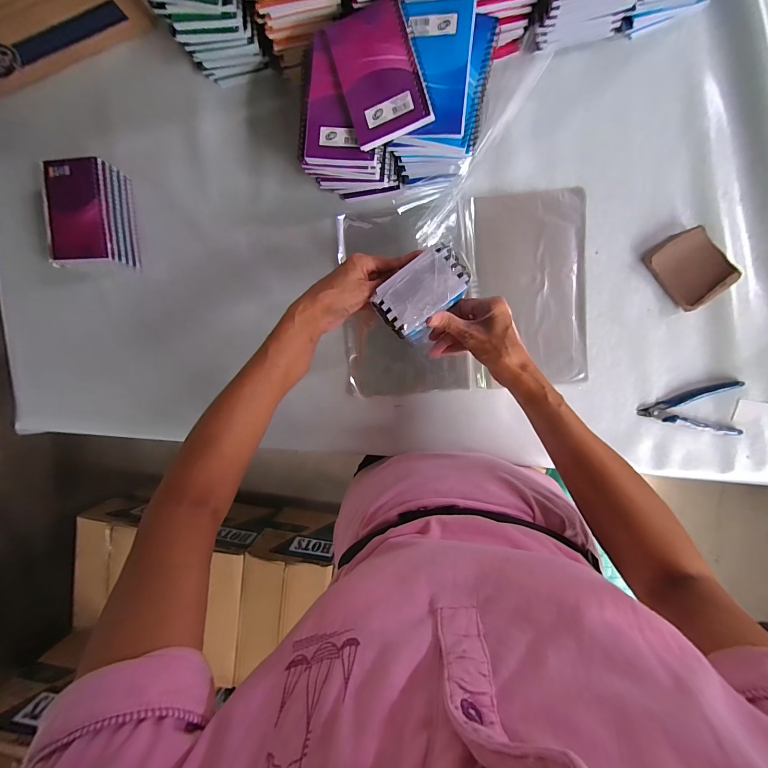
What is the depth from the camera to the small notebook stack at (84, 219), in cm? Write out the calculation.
Edge pixels: (90, 156), (90, 261)
Physical span parallel to the image plane ≈ 14.9 cm
Span in pixels = 261 - 156 = 105 px
Focal length ≈ 340 px
Distance from the camera = focal length · physical span / span in pixels = 340 · 14.9 / 105 = 48.2 cm
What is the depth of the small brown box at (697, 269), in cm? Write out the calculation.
Edge pixels: (667, 237), (713, 299)
Physical span parallel to the image plane ≈ 9.6 cm
Span in pixels = √((713 - 667)² + (299 - 237)²) = 77 px
Distance from the camera = focal length · physical span / span in pixels = 340 · 9.6 / 77 = 42.4 cm
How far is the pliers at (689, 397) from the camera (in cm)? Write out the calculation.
Edge pixels: (637, 413), (744, 382)
Physical span parallel to the image plane ≈ 14.4 cm
Span in pixels = √((744 - 637)² + (413 - 382)²) = 111 px
Distance from the camera = focal length · physical span / span in pixels = 340 · 14.4 / 111 = 44.1 cm
